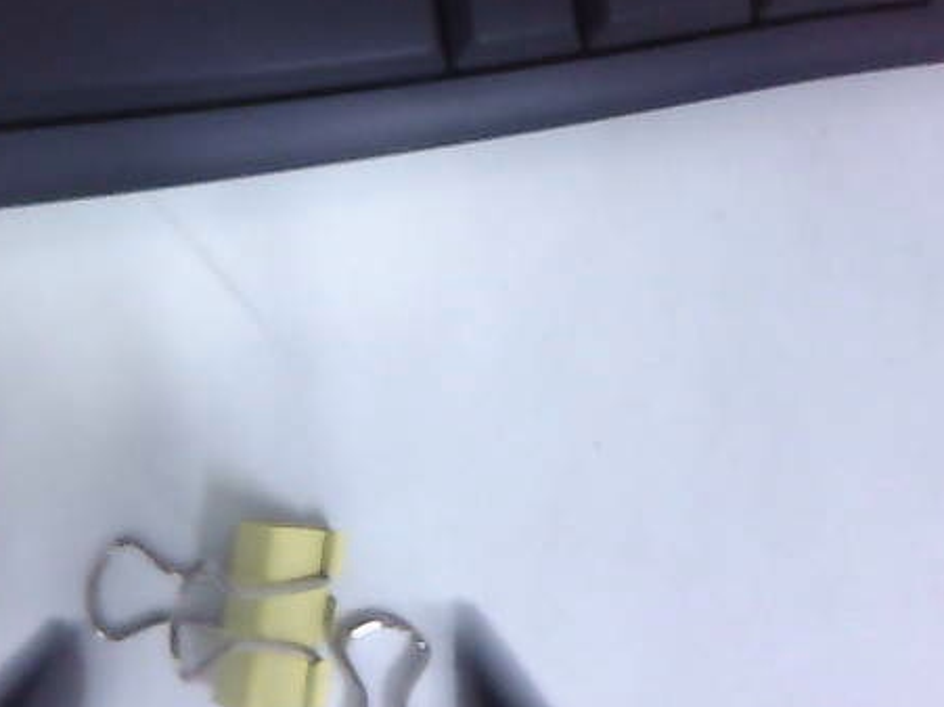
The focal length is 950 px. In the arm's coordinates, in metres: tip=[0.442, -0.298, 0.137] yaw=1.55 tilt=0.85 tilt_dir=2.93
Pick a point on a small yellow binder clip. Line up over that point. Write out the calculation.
Small yellow binder clip: pixel (275, 616)
Where the gripper would land: (223, 617)
Error right in the picture: about 0.008 m
Error up in the picture: about 0.000 m
Picture right, in the arm's axes = (cos(yaw), sin(yaw)) = (cos(1.55), sin(1.55)) = (0.021, 1.000)
Picture up, in the arm's axes = (-sin(yaw), cos(yaw)) = (-1.000, 0.021)
Move = error right * picture right + error up * picture up = 0.008 * (0.021, 1.000) + 0.000 * (-1.000, 0.021) = (0.000, 0.008) m
Goal = tip + move = (0.442, -0.298) + (0.000, 0.008) = (0.442, -0.290) m
Distance to move = sqrt(0.000^2 + 0.008^2) = 0.008 m
Lined up already (within 0.02 m)? 0.008 < 0.02, so yes
